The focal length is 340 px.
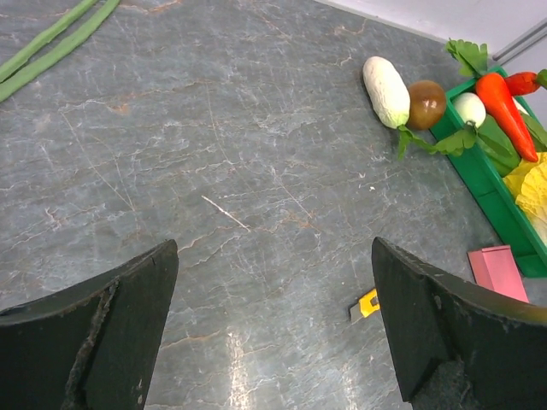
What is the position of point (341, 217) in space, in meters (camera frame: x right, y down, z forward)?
(0.086, 0.016, 0.460)

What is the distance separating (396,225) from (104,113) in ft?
1.348

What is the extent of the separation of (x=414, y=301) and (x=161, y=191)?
1.036 feet

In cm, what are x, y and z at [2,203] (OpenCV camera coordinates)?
(-25.1, -0.2, 30.1)

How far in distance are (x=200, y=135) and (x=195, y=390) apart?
0.914 ft

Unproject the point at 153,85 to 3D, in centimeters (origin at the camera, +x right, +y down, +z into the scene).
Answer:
(-15.1, -14.4, 40.1)

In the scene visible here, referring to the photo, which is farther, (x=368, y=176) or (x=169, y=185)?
(x=368, y=176)

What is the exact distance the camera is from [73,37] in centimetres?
37.0

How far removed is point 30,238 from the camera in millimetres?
302

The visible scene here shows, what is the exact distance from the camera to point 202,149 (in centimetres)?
40.3

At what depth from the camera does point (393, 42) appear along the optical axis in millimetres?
647

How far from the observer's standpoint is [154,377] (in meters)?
0.310

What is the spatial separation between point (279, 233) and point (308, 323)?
0.111 meters

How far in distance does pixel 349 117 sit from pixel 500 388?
1.634 feet

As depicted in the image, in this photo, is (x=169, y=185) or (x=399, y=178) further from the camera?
(x=399, y=178)

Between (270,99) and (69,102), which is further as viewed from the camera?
(270,99)

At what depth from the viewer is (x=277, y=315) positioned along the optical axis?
1.241 feet

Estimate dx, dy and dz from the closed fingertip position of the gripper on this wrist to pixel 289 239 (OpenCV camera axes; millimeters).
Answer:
(15, 22, 266)

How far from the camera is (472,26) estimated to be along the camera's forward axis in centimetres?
74.1

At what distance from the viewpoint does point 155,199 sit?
361mm

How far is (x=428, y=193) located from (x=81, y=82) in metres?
0.514

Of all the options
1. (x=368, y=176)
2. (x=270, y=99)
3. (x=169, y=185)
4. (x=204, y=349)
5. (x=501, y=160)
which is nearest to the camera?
(x=204, y=349)

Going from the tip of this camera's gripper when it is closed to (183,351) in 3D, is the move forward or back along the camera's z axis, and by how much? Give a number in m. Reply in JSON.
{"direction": "forward", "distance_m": 0.178}

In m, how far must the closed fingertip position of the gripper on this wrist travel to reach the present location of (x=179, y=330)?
0.231

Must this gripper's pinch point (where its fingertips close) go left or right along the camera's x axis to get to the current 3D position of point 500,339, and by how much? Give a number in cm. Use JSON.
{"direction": "right", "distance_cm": 4.5}

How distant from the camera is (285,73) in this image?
0.499 m

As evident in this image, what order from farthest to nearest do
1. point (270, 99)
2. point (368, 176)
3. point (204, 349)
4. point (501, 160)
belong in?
point (501, 160) > point (368, 176) > point (270, 99) > point (204, 349)
